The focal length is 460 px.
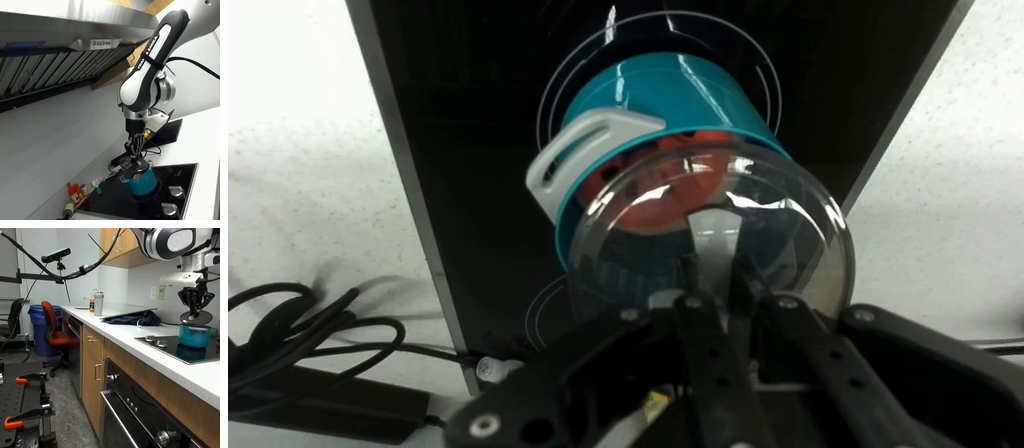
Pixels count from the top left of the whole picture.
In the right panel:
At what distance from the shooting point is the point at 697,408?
0.262ft

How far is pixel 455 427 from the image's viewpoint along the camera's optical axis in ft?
0.272

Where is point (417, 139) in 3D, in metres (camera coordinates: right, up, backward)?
(-0.117, 0.048, -0.254)

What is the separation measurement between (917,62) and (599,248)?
21.5 centimetres

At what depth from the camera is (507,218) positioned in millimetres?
303

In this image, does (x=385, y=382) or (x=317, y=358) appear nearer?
(x=317, y=358)

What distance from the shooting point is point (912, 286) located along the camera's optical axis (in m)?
0.419

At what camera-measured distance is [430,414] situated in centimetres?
46.8

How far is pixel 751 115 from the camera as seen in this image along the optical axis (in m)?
0.197

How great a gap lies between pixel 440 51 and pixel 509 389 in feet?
0.610

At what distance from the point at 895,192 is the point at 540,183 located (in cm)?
27.3

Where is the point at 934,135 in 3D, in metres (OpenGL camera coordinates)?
(0.199, 0.059, -0.296)

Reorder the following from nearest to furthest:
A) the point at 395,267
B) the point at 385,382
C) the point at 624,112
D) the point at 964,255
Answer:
the point at 624,112 < the point at 395,267 < the point at 964,255 < the point at 385,382

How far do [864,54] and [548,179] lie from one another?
0.188 m

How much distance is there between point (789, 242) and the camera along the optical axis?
0.176 m

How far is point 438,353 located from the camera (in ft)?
1.333

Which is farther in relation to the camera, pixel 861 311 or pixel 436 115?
pixel 436 115
